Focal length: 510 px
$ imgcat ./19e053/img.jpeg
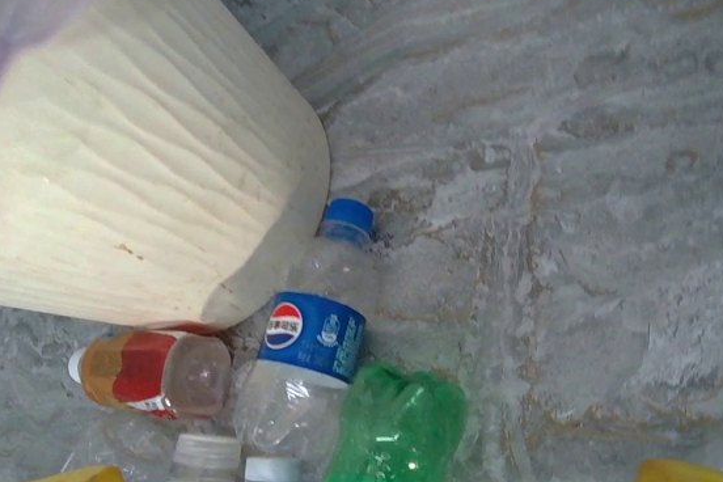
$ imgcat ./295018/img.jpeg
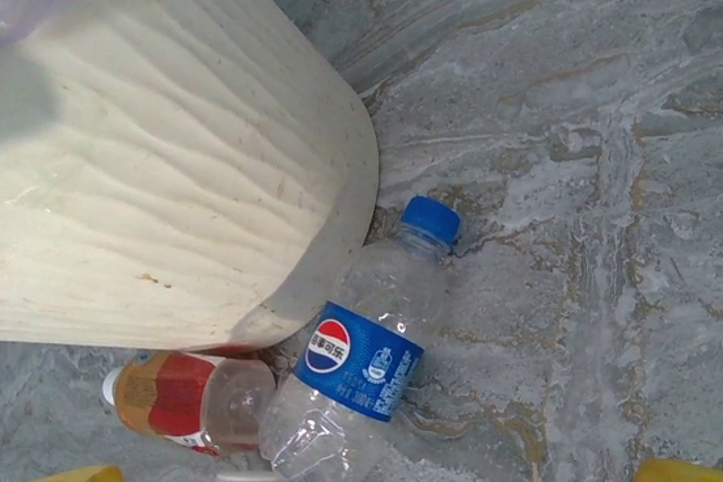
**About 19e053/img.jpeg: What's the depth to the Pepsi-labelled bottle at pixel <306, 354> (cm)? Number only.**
27.7

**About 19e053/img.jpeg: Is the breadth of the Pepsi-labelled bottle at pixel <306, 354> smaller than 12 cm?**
Yes.

